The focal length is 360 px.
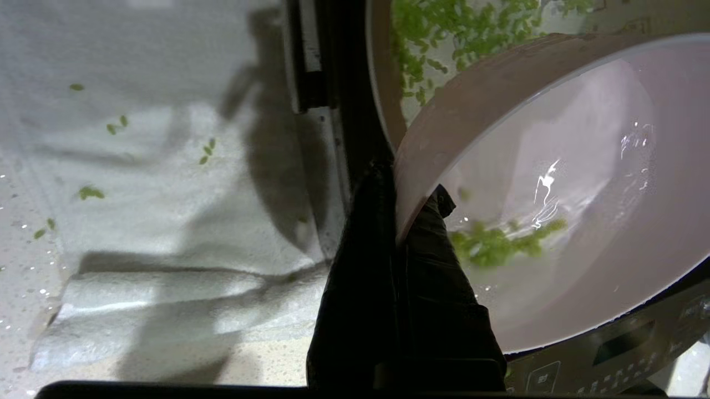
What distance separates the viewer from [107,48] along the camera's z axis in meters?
0.243

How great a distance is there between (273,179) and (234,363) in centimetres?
18.1

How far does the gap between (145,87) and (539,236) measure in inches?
10.51

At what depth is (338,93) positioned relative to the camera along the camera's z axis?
14.7 centimetres

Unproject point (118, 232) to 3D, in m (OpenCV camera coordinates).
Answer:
(-0.177, 0.019, 0.276)

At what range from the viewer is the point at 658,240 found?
14.0 centimetres

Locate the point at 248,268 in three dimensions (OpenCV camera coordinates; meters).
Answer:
(-0.091, 0.053, 0.318)

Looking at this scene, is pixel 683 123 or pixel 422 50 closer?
pixel 683 123

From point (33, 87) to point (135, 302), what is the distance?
16.0 cm

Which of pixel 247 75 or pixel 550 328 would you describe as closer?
pixel 550 328

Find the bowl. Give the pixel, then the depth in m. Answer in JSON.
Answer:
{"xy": [582, 210], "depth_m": 0.154}

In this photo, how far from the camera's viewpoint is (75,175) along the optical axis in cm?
25.7

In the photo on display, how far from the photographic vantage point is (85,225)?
0.268 meters

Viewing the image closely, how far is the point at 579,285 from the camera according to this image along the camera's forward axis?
0.159m

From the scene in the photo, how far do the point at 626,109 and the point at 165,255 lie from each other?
0.304m

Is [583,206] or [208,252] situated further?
[208,252]

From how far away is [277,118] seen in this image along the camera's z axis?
29.2 centimetres

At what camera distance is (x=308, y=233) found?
32.8 centimetres
